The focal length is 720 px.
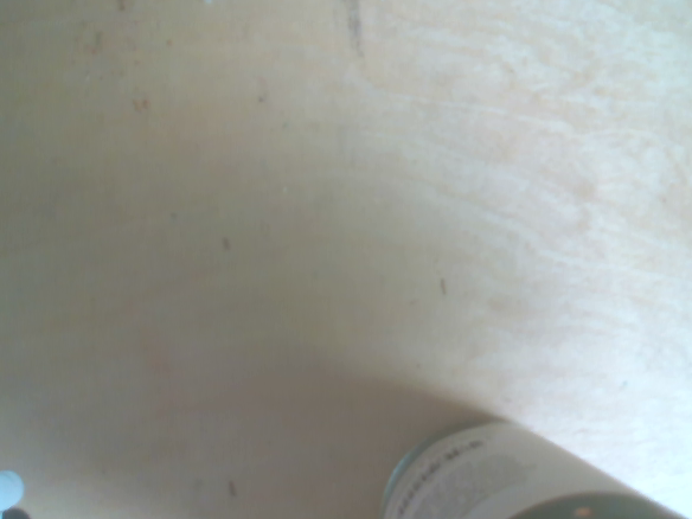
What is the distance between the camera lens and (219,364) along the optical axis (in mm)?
156

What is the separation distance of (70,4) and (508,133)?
99mm

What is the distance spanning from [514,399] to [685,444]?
1.67 inches

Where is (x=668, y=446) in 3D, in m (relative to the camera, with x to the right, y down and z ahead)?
(0.075, 0.043, 0.168)

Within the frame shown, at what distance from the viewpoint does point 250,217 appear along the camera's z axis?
6.18 inches

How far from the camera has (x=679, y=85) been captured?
166 mm

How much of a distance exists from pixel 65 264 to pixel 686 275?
0.139 m

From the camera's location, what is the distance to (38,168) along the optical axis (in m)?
0.153

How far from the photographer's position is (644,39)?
0.539 feet

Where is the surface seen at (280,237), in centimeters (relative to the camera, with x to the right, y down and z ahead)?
(-1.4, -0.5, 15.8)

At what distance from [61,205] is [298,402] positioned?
0.216 ft

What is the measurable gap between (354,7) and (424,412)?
0.091 m

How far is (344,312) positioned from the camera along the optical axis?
0.159 metres

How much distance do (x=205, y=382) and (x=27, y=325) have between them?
0.039 meters

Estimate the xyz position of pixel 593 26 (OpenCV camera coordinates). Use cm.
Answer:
(5.6, -5.3, 16.3)

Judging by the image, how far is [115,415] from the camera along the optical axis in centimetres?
15.4

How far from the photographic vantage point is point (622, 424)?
0.546ft

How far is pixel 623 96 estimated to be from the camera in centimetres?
16.4
